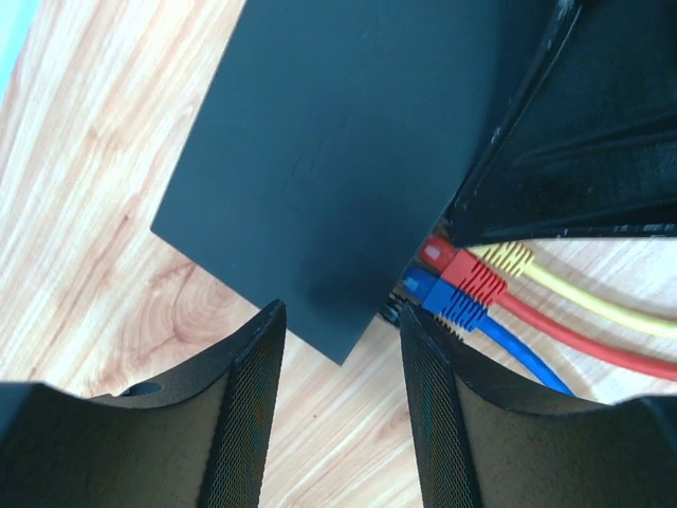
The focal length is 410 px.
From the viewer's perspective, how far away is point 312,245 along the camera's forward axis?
0.155 metres

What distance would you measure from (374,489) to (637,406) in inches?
7.57

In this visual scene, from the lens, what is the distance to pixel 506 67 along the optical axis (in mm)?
126

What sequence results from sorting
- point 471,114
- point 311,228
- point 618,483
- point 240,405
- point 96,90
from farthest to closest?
point 96,90
point 311,228
point 471,114
point 240,405
point 618,483

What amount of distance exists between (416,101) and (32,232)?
0.220 meters

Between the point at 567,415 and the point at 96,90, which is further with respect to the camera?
the point at 96,90

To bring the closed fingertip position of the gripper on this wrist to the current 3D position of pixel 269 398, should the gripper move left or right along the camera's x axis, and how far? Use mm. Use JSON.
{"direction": "left", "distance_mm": 20}

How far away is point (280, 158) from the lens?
0.152 meters

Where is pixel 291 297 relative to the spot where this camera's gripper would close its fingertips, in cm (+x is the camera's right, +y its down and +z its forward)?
(-2.0, -0.4, 1.3)

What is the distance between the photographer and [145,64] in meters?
0.188

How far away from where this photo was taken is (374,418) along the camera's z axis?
0.191 metres

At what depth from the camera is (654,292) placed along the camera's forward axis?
149 mm

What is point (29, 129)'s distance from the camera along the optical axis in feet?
0.699

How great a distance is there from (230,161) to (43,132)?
127mm

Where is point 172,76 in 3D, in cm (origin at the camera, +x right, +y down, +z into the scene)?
(-7.8, -8.1, 18.5)

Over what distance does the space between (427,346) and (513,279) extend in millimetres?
76

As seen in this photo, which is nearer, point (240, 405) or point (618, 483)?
point (618, 483)

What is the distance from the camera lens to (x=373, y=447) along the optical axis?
194 millimetres

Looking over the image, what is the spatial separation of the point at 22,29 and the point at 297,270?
0.620ft

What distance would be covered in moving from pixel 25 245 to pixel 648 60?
0.941 ft

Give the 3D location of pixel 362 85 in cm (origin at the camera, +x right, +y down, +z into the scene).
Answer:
(0.6, -5.8, 13.9)

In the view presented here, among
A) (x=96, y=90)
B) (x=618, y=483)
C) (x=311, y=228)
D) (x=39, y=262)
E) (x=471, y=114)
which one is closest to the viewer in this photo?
(x=618, y=483)

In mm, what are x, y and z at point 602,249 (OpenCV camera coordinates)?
(95, -3, 151)

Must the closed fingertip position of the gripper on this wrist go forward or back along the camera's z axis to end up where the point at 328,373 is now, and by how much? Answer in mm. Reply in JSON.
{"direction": "forward", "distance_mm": 44}

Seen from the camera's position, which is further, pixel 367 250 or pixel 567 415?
pixel 367 250

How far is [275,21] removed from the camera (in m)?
0.143

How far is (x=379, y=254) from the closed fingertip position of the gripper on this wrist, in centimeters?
2.5
